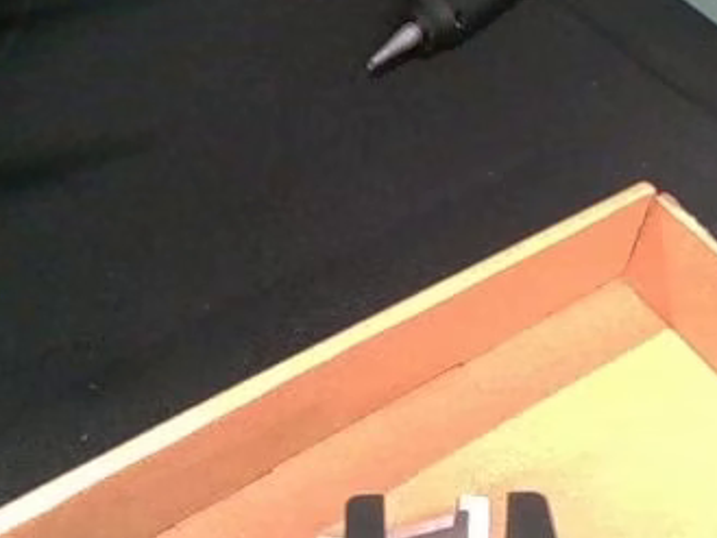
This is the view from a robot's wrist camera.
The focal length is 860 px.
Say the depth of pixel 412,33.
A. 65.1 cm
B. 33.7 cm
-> B.
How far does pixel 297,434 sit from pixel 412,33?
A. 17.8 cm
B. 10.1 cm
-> A.
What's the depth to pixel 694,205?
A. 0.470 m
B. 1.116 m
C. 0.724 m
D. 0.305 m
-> D.
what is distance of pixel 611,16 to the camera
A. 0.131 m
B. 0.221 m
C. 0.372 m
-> C.
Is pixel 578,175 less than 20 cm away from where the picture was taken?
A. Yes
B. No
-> B.
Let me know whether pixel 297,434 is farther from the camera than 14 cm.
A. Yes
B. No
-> A.
